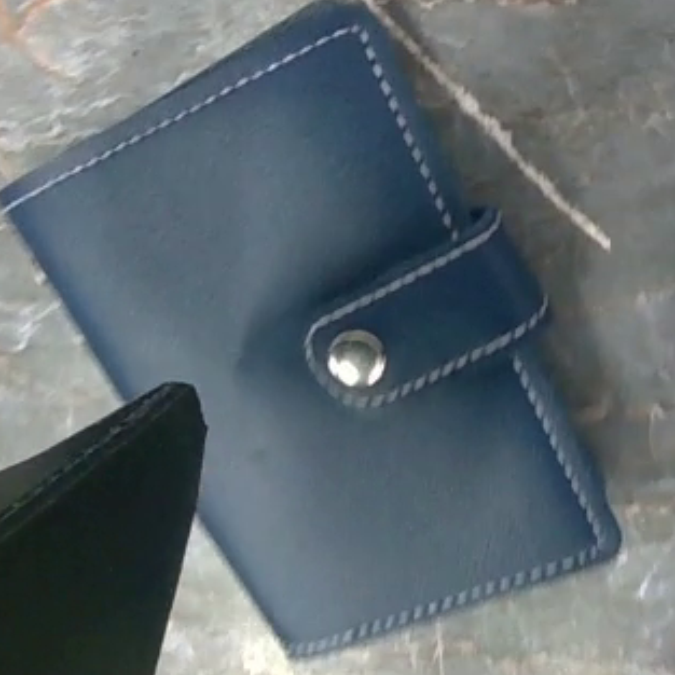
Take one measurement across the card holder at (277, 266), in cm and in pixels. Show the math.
Actual span ≈ 10.5 cm
Edge pixels: (175, 90), (488, 596)
Apparent span = sqrt((488 - 175)^2 + (596 - 90)^2) = 595 px
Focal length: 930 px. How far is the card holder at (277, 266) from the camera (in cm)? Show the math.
Depth = focal length * actual span / apparent span = 930 * 10.5 / 595 = 16.4 cm
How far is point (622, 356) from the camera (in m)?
0.168
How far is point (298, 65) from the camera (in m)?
0.150
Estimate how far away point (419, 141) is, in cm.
15.0
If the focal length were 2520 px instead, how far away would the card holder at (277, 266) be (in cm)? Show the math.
Depth = focal length * actual span / apparent span = 2520 * 10.5 / 595 = 44.5 cm
